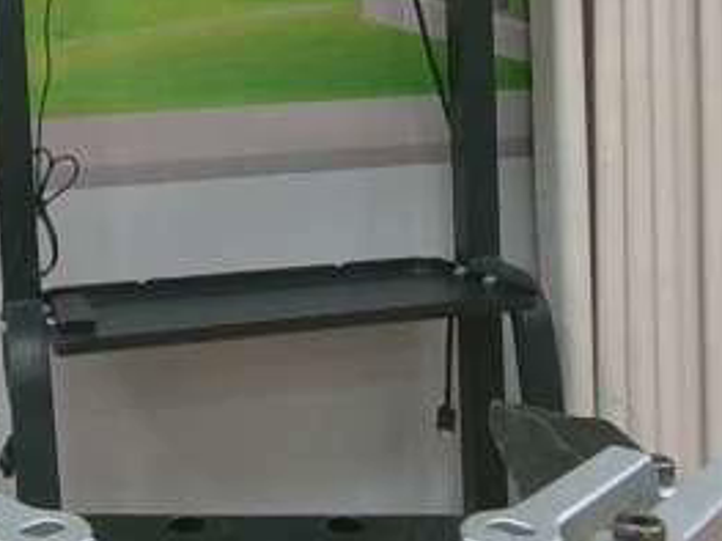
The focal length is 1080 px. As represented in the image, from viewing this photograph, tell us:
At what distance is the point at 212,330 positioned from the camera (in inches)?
39.36

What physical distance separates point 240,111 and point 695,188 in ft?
1.750

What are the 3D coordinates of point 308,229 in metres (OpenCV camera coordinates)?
(-0.064, -0.050, 1.318)

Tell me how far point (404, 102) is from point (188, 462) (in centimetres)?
51.1

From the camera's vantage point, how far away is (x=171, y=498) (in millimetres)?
1319

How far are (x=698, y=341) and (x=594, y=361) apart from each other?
0.435 ft

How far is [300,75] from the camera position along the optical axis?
1280mm

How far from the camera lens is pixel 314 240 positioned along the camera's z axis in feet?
4.336

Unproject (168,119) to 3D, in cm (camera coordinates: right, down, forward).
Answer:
(-22.4, -17.6, 124.1)

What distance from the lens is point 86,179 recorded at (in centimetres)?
122.6

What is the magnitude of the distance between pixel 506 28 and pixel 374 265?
0.338m

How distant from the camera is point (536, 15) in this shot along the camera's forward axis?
1.296 meters

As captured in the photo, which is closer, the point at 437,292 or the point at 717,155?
the point at 437,292

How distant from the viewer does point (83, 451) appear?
4.189ft

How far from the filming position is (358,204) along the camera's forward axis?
4.367 ft

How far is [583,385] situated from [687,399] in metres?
0.129

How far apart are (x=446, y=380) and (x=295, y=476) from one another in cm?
23.8

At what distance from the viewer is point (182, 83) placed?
1.238 m

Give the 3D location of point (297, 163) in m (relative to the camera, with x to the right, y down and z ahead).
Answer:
(-0.076, -0.128, 1.298)

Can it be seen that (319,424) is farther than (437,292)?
Yes
